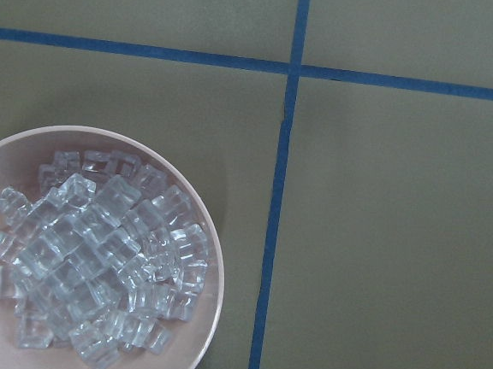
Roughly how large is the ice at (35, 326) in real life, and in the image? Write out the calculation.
True size ≈ 2.7 cm
Endpoints: (35, 313), (35, 348)
Size in pixels = 348 - 313 = 35 px
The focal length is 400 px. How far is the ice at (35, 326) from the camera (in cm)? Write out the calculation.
Depth = focal length · true size / size in pixels = 400 · 2.7 / 35 = 30.9 cm
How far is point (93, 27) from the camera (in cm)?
34.6
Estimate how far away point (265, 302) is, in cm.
35.9
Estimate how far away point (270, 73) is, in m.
0.348
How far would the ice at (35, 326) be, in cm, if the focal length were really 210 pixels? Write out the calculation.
Depth = focal length · true size / size in pixels = 210 · 2.7 / 35 = 16.2 cm
